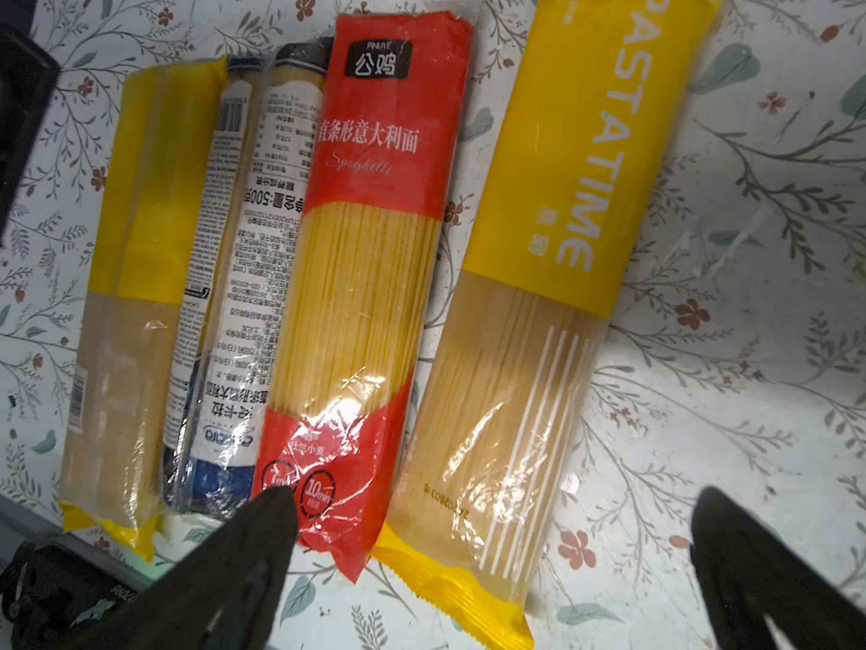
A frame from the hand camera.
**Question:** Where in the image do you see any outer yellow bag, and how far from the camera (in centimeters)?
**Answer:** 136,241, 25cm

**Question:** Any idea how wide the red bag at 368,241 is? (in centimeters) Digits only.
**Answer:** 8

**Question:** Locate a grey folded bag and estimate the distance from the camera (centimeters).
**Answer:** Not found

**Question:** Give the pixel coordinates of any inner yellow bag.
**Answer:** 560,208

